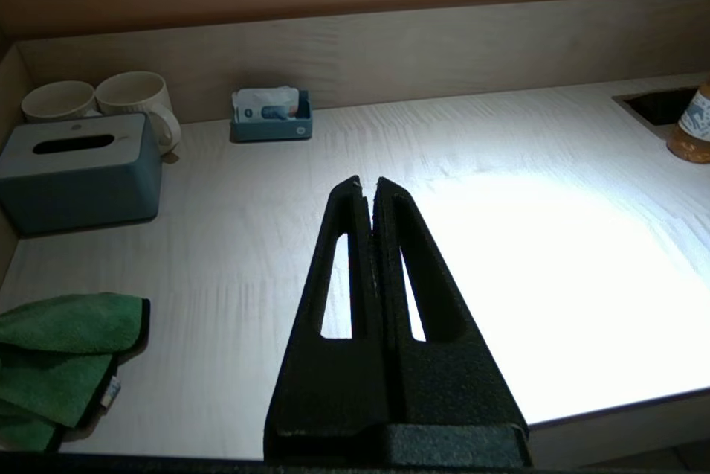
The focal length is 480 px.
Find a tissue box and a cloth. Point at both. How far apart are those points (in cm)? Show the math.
Tissue box: at (74, 168), depth ~ 51.3 cm
Cloth: at (45, 358), depth ~ 39.8 cm
Offset across the image ~ 17.2 cm
Depth offset = 51.3 - 39.8 = 11.5 cm
Total distance = sqrt(offset across the image**2 + depth offset**2) = sqrt(17.2**2 + 11.5**2) = 20.7 cm
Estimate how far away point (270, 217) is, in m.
0.592
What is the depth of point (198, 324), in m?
0.481
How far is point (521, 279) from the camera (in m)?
0.523
